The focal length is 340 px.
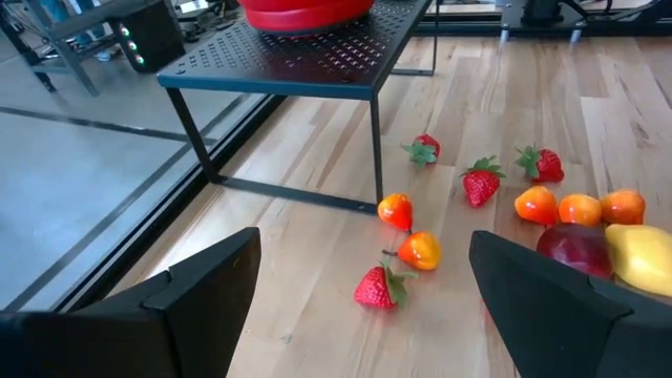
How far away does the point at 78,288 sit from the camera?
303 mm

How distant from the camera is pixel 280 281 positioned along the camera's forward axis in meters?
0.30

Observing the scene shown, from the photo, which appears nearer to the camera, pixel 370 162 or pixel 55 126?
pixel 370 162

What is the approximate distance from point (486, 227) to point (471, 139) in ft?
0.46

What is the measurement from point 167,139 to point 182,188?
6.545ft

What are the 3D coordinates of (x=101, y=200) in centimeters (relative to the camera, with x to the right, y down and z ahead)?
(-124.6, 4.3, 177.1)

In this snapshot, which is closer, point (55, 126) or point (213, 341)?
point (213, 341)

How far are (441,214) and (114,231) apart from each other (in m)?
1.70

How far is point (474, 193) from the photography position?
0.32 meters

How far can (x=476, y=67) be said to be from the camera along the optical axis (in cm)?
53.6

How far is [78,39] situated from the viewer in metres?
2.89

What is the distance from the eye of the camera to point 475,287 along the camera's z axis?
0.27 m

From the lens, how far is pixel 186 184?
392 millimetres

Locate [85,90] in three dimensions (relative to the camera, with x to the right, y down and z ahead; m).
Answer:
(-2.174, -0.870, 2.893)

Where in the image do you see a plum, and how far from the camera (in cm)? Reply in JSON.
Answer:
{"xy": [572, 247], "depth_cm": 23.9}

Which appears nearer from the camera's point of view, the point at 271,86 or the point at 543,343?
the point at 543,343

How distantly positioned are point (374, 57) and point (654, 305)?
0.26 meters

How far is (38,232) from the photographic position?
1653 mm
